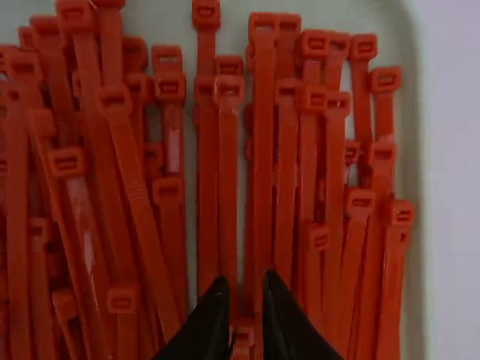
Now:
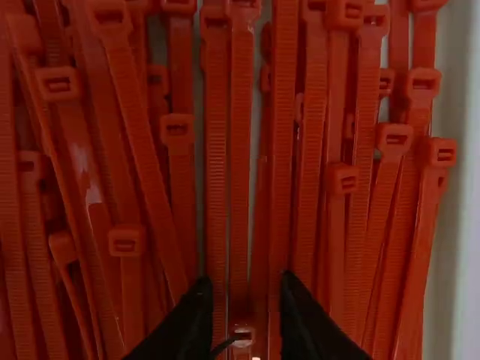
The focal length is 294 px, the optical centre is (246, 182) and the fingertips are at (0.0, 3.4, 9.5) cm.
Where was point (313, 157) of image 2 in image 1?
[290, 219]
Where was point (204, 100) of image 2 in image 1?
[194, 168]
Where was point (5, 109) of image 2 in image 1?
[20, 183]
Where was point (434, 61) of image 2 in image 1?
[393, 133]
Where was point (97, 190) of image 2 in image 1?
[98, 252]
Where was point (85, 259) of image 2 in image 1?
[85, 315]
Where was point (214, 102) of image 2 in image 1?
[205, 170]
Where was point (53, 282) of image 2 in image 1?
[54, 337]
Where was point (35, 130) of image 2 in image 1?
[45, 200]
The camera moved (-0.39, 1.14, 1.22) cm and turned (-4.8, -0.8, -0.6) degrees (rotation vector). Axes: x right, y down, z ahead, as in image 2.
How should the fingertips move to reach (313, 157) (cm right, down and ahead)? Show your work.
Match in image 1: (290, 219)
Lens distortion: small
With the camera's turn undone = (290, 219) rotated by (4.8, 0.8, 0.6) degrees = (294, 195)
Disparity in y = 195 - 157 = 38 px
Pixels from centre = 195 - 182 = 13 px
Depth = (focal length * move down - pixels from centre * move ahead) / disparity = (294 * 1.14 - 13 * 1.22) / 38 = (335.16 - 15.86) / 38 = 319.3 / 38 = 8.4 cm
Right of the camera = (x - centre x) * depth / focal length = (313 - 246) * 8.4 / 294 = 1.9 cm
Down from the camera = (y - centre y) * depth / focal length = (157 - 182) * 8.4 / 294 = -0.7 cm
From the fingertips = (right, down, depth) - fingertips = (1.9, -0.7, 8.4) - (0.0, 3.4, 9.5) = (1.9, -4.1, -1.1) cm
Between the fingers? no
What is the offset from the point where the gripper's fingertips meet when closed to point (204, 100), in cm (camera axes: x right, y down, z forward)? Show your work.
Match in image 1: (194, 168)
Lens distortion: small
With the camera's turn undone = (194, 168) rotated by (4.8, 0.8, 0.6) degrees = (198, 143)
Disparity in y = 143 - 100 = 43 px
Pixels from centre = 143 - 182 = -39 px
Depth = (focal length * move down - pixels from centre * move ahead) / disparity = (294 * 1.14 - (-39) * 1.22) / 43 = (335.16 - (-47.58)) / 43 = 382.74 / 43 = 8.9 cm
Right of the camera = (x - centre x) * depth / focal length = (204 - 246) * 8.9 / 294 = -1.3 cm
Down from the camera = (y - centre y) * depth / focal length = (100 - 182) * 8.9 / 294 = -2.5 cm
From the fingertips = (right, down, depth) - fingertips = (-1.3, -2.5, 8.9) - (0.0, 3.4, 9.5) = (-1.3, -5.9, -0.6) cm
Between the fingers? no
